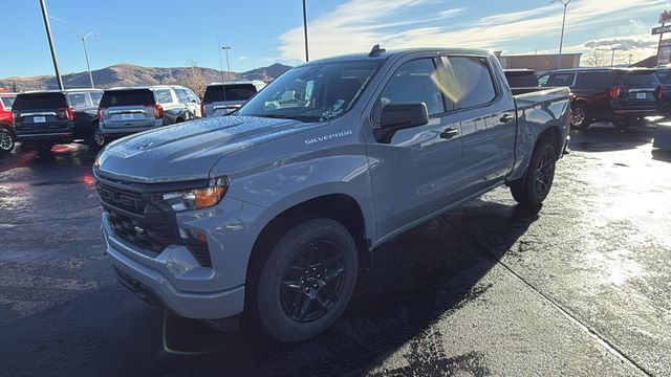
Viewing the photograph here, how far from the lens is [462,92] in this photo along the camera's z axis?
4105mm

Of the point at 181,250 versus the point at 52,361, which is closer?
the point at 181,250

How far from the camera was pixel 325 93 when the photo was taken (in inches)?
139

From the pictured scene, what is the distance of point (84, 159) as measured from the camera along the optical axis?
1179 cm

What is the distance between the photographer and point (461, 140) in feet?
12.8

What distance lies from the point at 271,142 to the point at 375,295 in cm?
171

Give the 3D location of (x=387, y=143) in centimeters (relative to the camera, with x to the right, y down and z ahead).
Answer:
(39, -33, 319)

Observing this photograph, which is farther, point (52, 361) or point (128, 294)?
point (128, 294)

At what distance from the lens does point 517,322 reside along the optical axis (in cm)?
315

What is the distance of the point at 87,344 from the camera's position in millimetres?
3064

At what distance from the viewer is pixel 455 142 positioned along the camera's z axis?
383 centimetres

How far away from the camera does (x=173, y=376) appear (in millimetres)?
2691

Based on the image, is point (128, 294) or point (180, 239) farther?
point (128, 294)

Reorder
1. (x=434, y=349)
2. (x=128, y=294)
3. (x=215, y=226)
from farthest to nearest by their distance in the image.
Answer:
(x=128, y=294) → (x=434, y=349) → (x=215, y=226)

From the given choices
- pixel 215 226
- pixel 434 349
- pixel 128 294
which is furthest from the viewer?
pixel 128 294

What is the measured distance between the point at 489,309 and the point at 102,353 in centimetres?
284

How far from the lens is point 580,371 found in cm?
260

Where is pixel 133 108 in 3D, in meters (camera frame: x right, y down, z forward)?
(-5.47, -2.17, 11.60)

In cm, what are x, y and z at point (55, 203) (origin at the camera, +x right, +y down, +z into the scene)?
(-459, 25, 700)

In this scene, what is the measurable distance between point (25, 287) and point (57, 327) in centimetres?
103

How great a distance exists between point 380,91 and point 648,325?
2.57 metres

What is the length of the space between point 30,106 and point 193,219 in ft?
42.9

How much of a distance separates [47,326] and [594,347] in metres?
3.98
